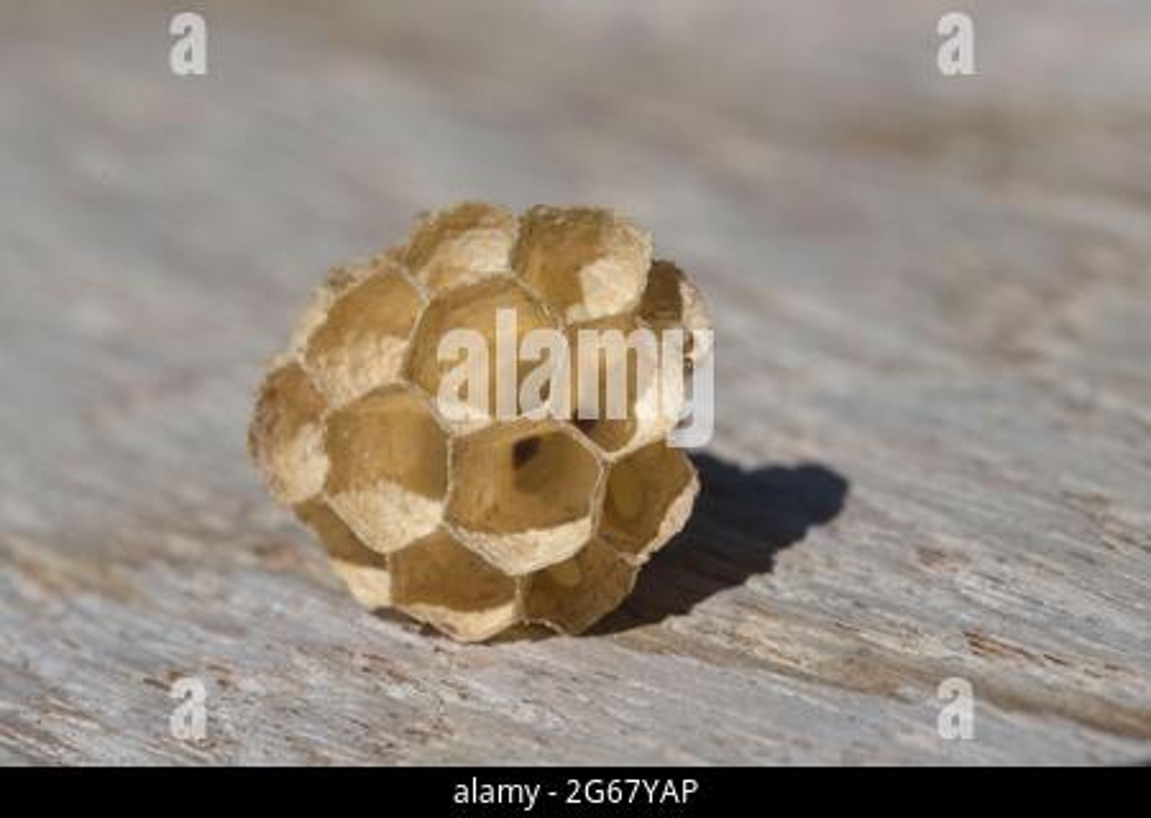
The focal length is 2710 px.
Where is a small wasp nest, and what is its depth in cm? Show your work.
Position in the image: (479, 469)
Edges: (372, 607), (612, 213)
Size in pixels = √((612 − 372)² + (607 − 213)²) = 461 px
Real size ≈ 1.6 cm
Distance from the camera = focal length × real size / size in pixels = 2710 × 1.6 / 461 = 9.4 cm
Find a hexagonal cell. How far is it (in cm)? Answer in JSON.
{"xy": [387, 469], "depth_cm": 9.4}
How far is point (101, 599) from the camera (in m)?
0.100
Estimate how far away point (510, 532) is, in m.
0.091
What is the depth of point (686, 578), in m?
0.095
